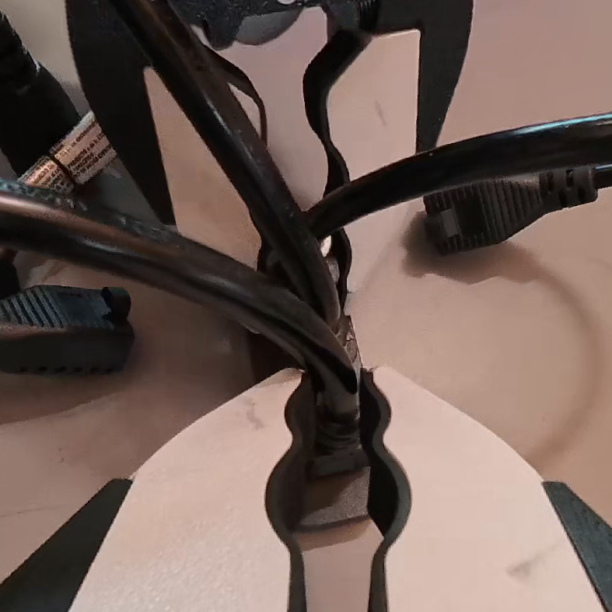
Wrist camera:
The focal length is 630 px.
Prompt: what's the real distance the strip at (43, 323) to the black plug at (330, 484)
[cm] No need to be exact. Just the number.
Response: 11

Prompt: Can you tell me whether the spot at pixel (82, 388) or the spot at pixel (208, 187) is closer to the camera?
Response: spot at pixel (208, 187)

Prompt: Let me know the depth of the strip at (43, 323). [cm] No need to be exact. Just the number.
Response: 21

